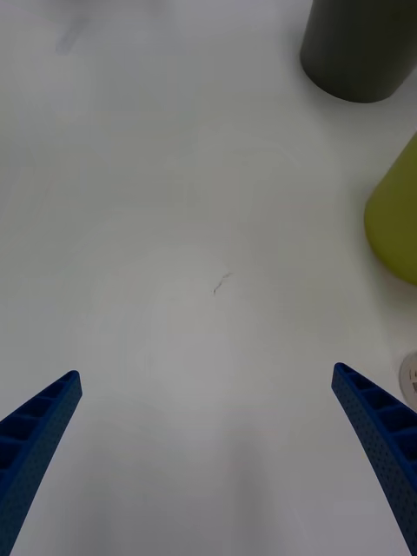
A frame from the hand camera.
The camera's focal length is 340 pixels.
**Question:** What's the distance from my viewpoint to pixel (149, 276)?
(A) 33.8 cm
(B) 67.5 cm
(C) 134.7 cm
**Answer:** A

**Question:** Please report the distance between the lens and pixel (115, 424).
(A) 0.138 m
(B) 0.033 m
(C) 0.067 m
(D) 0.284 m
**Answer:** D

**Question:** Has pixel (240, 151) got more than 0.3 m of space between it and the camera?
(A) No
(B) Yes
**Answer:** B

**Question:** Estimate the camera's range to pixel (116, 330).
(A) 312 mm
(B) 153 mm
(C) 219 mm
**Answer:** A

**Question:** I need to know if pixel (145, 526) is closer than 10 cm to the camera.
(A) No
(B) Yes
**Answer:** A

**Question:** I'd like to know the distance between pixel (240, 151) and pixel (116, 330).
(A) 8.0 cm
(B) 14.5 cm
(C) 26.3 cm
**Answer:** C

